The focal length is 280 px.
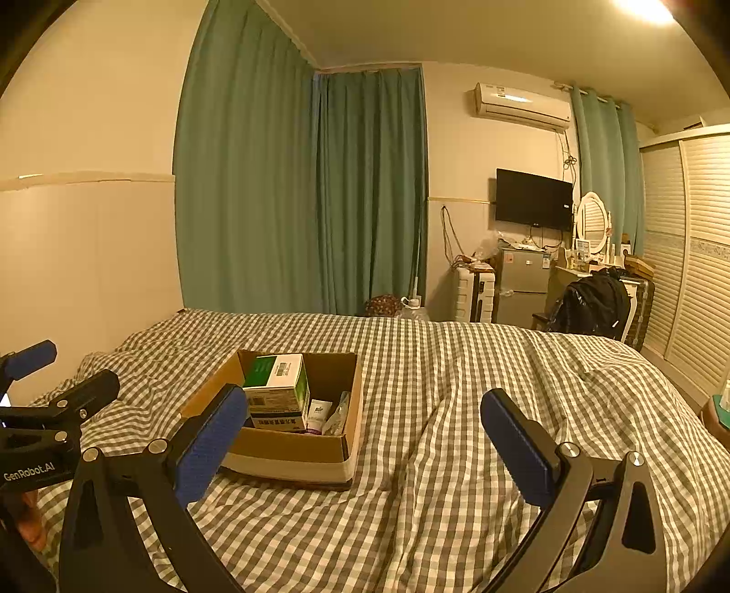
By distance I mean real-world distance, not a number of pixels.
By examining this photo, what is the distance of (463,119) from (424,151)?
48.1 centimetres

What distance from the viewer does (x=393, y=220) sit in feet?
7.765

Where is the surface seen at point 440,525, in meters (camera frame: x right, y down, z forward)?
(0.083, 0.239, 0.232)

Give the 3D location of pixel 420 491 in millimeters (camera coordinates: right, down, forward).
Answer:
(68, 225, 287)

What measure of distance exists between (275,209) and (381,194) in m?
1.031

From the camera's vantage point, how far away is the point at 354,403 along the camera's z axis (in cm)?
35.8

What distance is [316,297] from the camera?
2.472 meters

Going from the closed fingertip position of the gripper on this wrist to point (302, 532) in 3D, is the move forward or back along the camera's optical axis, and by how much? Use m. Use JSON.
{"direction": "forward", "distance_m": 0.104}

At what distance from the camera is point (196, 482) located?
2.43 inches

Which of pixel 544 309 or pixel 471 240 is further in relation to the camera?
pixel 471 240

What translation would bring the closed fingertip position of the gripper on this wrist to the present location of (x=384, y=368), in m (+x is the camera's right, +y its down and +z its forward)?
(0.038, 0.089, 0.439)

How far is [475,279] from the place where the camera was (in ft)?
5.964

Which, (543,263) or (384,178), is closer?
(543,263)

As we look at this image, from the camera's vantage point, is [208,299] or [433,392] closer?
[433,392]

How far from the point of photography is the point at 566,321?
117.6 cm

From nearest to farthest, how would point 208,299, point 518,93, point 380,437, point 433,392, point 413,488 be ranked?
point 413,488, point 380,437, point 433,392, point 208,299, point 518,93

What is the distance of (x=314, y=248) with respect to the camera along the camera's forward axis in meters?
2.367

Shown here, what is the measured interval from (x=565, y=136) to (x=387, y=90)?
1.699m

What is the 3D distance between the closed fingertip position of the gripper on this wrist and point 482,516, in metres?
0.258

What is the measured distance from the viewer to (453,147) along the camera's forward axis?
2.008 metres

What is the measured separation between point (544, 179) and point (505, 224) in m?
0.564

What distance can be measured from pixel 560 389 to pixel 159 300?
1.131 m

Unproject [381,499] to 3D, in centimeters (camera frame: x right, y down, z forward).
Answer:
(2.1, 23.9, 29.1)

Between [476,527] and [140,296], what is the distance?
0.978 m

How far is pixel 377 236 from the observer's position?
2397 millimetres

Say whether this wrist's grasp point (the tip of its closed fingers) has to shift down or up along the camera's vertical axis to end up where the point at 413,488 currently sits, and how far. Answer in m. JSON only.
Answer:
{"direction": "down", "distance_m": 0.178}

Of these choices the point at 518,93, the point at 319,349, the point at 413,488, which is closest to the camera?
the point at 413,488
